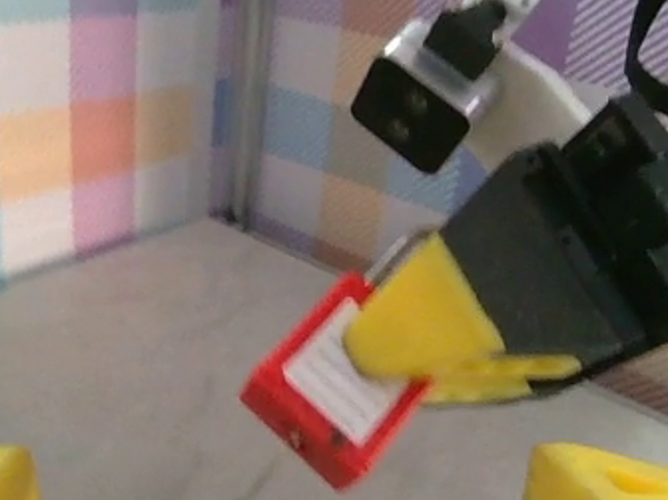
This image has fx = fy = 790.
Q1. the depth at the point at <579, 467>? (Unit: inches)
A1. Around 3.4 in.

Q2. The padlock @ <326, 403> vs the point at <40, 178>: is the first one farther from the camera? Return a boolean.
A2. False

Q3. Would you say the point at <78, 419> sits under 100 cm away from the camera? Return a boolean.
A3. True

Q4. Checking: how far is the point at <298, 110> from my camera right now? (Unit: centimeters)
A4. Around 96.0 cm.

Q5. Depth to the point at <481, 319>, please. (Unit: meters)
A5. Around 0.202 m.

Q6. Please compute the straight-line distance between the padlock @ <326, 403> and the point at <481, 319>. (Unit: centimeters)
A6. Around 4.5 cm.

